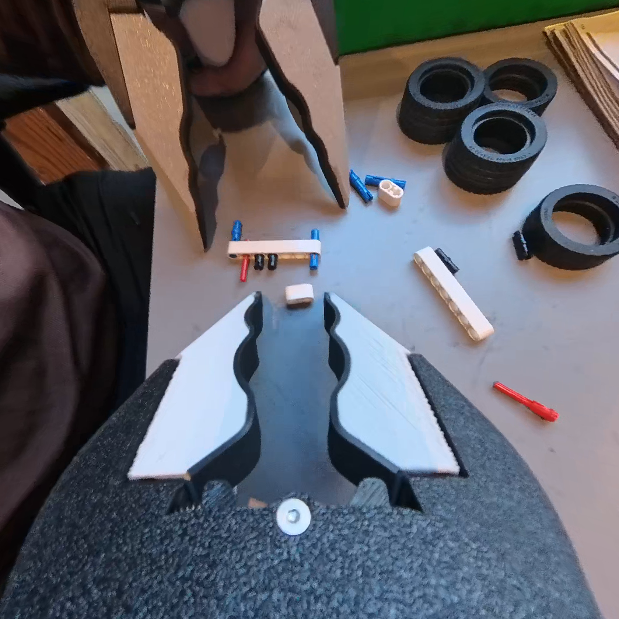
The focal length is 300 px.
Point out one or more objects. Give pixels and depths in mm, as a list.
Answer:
- long white beam (453,294): 154 mm
- white connector (390,192): 178 mm
- red axle (525,406): 139 mm

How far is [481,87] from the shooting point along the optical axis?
180 mm

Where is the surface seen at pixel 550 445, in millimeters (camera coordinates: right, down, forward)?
(105, 61, 133)

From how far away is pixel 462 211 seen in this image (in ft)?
0.588

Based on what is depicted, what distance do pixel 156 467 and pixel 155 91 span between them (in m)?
0.161

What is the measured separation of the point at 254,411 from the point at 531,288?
0.158 meters

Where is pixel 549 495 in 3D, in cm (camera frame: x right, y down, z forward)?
(10.1, 7.9, 12.6)

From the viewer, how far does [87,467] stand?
5.9 centimetres

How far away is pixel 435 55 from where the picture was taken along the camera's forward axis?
225mm

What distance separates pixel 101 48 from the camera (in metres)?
0.132

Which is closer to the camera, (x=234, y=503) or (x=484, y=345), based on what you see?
(x=234, y=503)

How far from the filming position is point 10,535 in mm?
190

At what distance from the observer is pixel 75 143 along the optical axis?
0.646 metres

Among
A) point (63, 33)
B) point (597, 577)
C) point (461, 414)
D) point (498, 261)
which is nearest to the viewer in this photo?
point (461, 414)

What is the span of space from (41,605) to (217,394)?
4.6 cm

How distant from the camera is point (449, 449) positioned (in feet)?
0.221

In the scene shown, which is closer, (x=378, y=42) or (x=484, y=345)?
(x=484, y=345)

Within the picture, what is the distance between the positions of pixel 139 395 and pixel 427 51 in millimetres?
285
